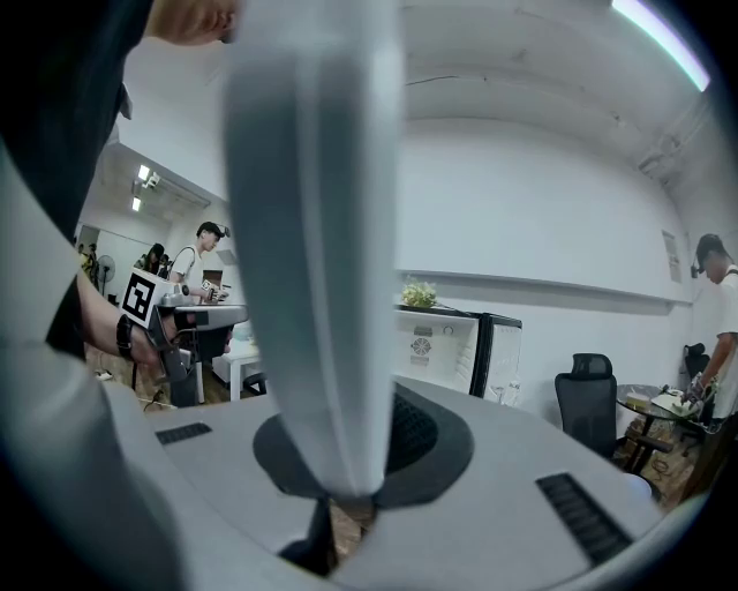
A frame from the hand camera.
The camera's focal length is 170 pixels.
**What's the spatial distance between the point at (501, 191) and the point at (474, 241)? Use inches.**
around 19.2 inches

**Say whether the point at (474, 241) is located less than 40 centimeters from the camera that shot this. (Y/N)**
N

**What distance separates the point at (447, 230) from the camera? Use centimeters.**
around 110.5 centimeters

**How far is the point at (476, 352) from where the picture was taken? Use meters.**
around 0.563 meters

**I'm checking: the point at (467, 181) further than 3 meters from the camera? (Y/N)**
N

